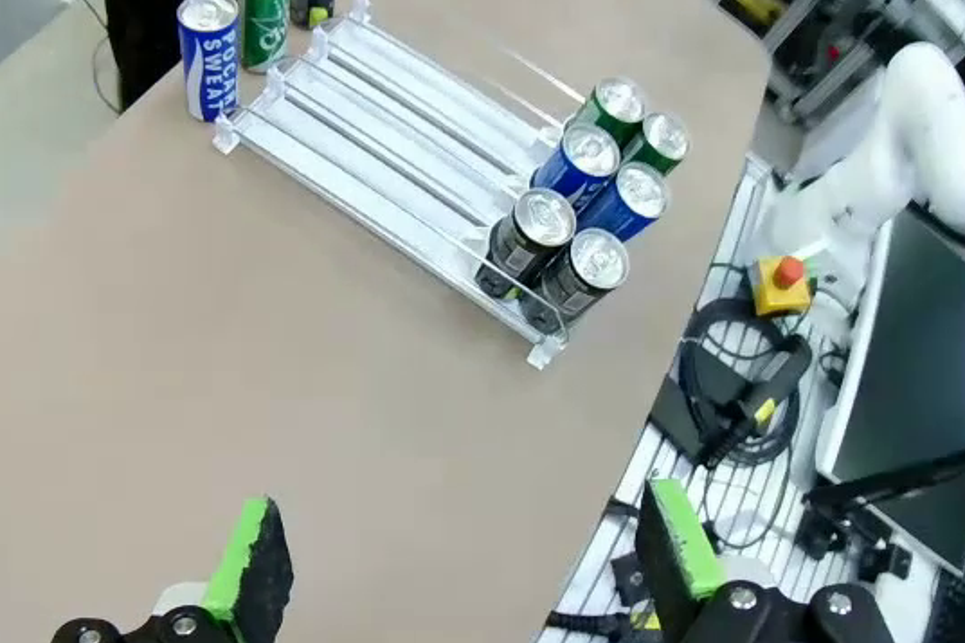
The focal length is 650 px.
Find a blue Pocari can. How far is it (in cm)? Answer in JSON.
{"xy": [580, 168], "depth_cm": 50.6}
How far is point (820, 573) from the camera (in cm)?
74.8
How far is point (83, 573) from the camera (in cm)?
45.0
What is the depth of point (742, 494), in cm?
76.2
